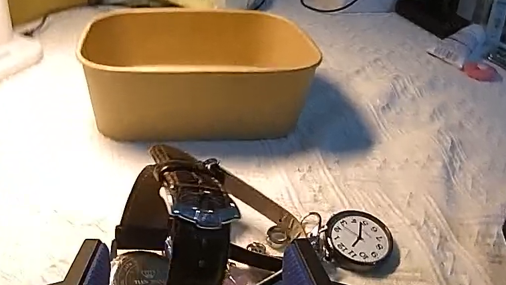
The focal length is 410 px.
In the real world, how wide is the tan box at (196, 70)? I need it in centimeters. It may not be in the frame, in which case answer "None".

14.4 cm.

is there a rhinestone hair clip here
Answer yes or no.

No.

